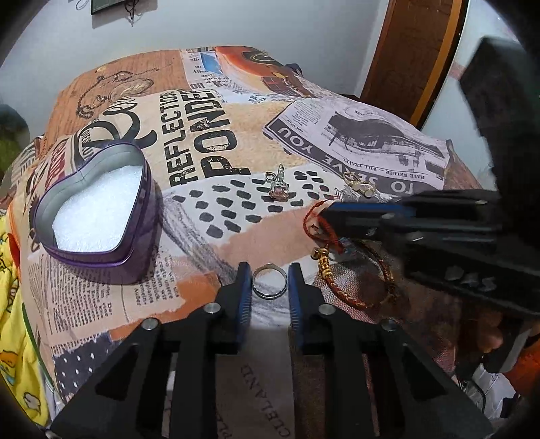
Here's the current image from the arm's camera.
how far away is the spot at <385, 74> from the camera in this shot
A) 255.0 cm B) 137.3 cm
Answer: B
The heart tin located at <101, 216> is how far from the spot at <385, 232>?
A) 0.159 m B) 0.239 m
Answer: A
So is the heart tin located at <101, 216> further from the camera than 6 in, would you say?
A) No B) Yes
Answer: A
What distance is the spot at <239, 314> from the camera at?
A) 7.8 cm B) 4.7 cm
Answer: A
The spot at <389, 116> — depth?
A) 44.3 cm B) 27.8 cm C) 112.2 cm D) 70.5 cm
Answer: B
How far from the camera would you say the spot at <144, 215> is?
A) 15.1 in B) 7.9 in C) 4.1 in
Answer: C
